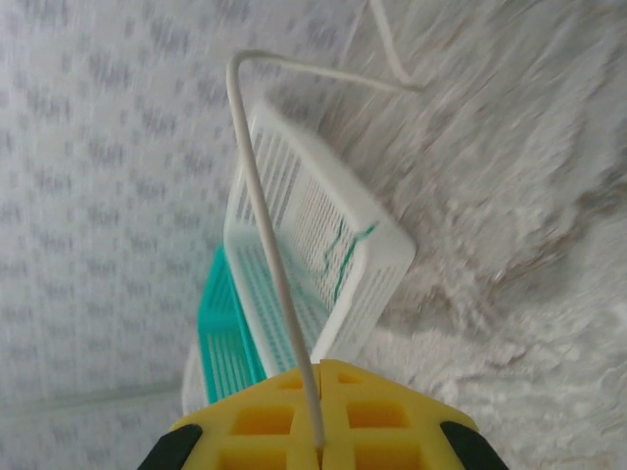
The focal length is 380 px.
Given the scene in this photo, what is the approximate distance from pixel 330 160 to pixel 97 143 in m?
0.33

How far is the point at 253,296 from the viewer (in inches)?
22.41

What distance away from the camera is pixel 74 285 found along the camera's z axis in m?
0.68

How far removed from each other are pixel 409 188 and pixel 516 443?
0.25 m

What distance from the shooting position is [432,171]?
0.39 metres

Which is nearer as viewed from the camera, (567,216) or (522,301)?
(567,216)

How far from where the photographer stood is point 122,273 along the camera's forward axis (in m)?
0.70

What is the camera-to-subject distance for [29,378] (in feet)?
2.61

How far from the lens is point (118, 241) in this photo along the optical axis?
0.65 meters

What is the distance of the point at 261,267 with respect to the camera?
61.4 centimetres

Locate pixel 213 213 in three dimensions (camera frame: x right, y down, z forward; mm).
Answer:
(-181, -38, 680)

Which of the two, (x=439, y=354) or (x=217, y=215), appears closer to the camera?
(x=439, y=354)

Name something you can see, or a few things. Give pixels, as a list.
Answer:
- pale cable (260, 196)

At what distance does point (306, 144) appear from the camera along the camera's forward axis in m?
0.48

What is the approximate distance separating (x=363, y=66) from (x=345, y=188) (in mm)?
190

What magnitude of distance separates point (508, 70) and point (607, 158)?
0.371 feet

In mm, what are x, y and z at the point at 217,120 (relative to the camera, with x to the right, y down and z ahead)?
(-144, -170, 568)

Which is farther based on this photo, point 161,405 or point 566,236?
point 161,405
